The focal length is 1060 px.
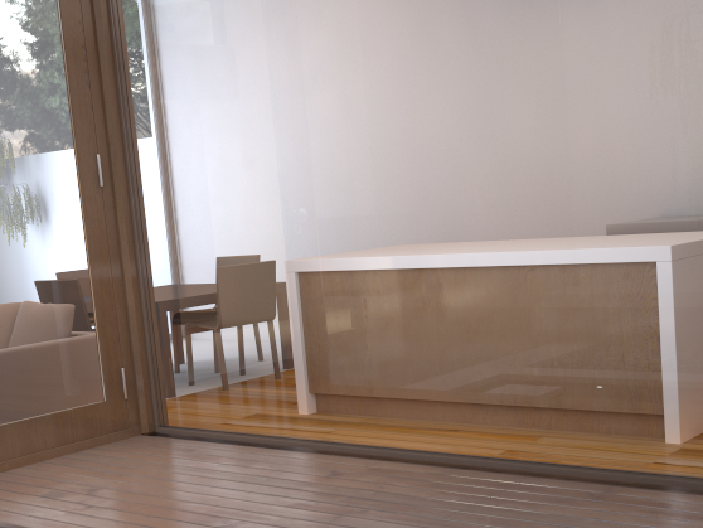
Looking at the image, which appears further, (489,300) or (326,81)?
(326,81)

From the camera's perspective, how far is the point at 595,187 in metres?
3.48

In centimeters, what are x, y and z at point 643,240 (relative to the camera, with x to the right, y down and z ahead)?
(94, -8, 337)

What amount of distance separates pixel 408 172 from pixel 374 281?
0.47 m

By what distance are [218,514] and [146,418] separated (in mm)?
1663

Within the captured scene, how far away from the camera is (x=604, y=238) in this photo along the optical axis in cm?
347

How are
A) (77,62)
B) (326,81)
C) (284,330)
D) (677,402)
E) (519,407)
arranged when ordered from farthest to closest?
(77,62) > (284,330) > (326,81) > (519,407) > (677,402)

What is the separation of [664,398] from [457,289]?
3.07 ft

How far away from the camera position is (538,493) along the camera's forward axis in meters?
3.49

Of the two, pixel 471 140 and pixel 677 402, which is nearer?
pixel 677 402

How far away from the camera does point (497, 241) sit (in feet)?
12.5

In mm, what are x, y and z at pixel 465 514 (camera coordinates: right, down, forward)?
(377, 804, 3367)

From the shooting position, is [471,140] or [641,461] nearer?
[641,461]

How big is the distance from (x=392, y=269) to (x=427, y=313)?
239mm

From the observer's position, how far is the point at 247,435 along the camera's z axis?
491 cm

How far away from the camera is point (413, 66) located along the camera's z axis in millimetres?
4002

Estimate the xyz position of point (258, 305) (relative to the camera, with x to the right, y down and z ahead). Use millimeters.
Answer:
(-376, 183, 4763)

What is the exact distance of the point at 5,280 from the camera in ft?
16.3

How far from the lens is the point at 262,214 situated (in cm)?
468

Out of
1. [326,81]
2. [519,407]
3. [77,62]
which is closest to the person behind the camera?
[519,407]

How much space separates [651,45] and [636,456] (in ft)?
4.46

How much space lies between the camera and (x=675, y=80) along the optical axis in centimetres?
323

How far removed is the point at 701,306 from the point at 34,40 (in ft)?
10.7
